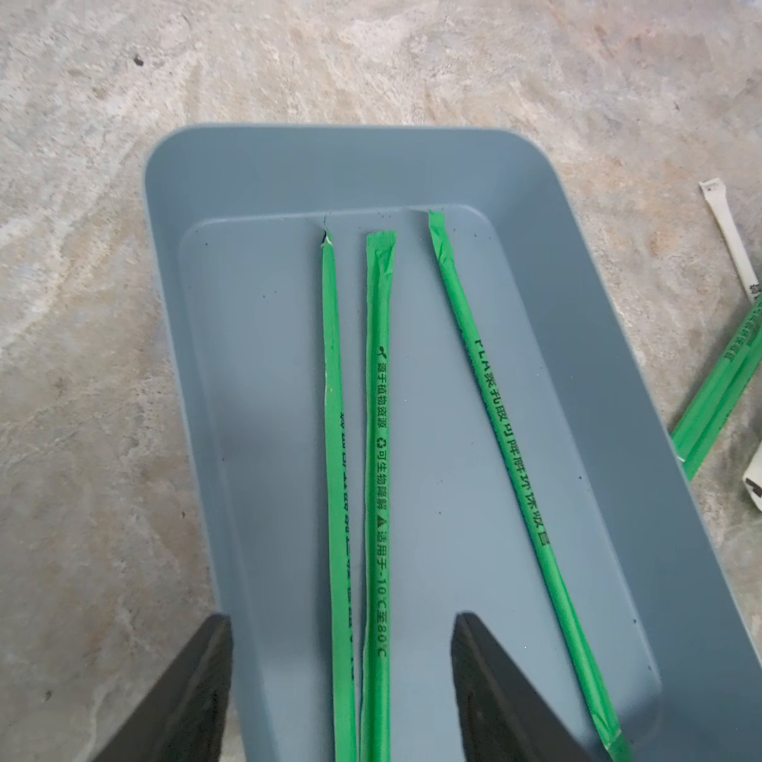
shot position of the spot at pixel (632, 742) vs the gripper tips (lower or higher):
lower
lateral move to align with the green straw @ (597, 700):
right: 10.0 centimeters
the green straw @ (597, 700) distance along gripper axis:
3.7 centimeters
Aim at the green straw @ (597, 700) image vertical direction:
down
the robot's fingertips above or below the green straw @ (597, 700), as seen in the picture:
above
